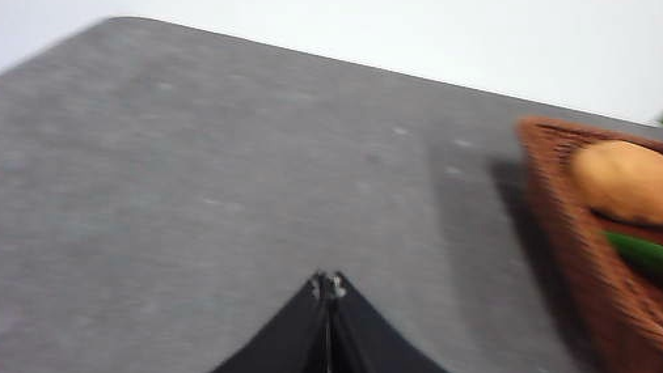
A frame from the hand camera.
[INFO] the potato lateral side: right
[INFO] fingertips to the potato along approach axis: 311 mm
